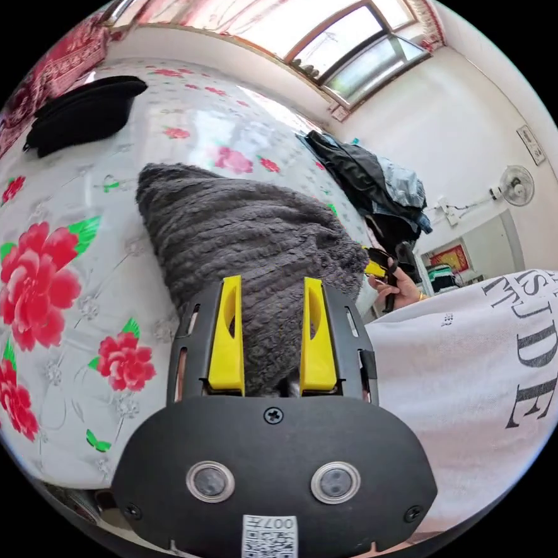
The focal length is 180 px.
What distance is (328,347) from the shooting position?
0.07 metres

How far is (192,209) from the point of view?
159 mm

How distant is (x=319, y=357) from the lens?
0.07 meters

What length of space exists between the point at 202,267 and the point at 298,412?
5.54 inches

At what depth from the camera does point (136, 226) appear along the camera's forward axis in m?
0.20

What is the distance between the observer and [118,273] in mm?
168

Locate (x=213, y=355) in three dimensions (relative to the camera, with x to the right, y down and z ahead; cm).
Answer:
(-2.8, 3.3, 7.0)

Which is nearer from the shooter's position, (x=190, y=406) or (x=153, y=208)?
(x=190, y=406)

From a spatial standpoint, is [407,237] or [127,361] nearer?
[127,361]

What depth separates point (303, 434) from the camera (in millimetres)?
41

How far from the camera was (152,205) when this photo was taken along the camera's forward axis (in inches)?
6.16

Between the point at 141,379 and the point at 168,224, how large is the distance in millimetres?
173

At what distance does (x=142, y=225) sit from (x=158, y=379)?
21.0cm

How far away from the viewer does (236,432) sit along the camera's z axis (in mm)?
40

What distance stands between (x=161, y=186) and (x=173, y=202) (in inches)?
1.12

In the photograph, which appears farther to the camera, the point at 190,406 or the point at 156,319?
the point at 156,319

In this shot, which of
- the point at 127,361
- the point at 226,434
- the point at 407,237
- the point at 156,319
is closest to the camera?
the point at 226,434

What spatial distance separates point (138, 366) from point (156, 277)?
4.43 inches

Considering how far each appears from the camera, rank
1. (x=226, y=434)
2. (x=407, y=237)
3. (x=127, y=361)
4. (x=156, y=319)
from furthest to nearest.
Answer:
(x=407, y=237) → (x=156, y=319) → (x=127, y=361) → (x=226, y=434)

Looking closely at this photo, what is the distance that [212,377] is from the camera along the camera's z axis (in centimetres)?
6.2

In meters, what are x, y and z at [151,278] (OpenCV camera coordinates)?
(-0.165, -0.001, 0.194)

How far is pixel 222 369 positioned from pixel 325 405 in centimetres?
4.2

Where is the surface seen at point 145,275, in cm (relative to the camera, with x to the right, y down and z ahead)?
(-17.1, -0.4, 19.0)
